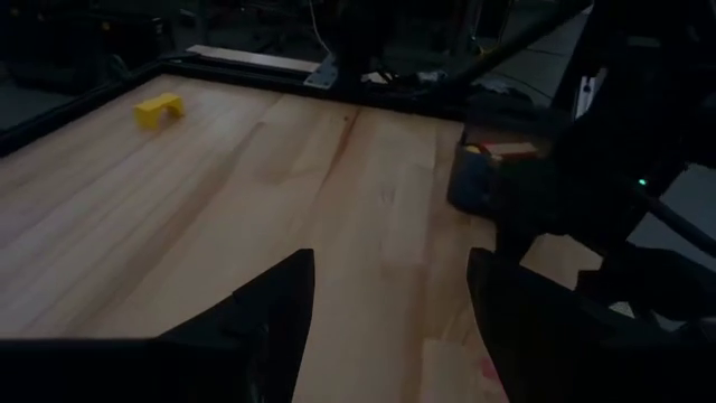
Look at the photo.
Comparing how far pixel (336,227) and pixel (476,129) are from the camera, the nearer is pixel (336,227).
The distance from the camera to pixel (328,268) comes out to 35.5 cm.
Of pixel (273,92) and pixel (90,118), the more remote from the camera is pixel (273,92).
Measured from the camera, pixel (341,206) is 43.0 cm away.
The picture puts pixel (443,239) at a depth of 40.2 cm.
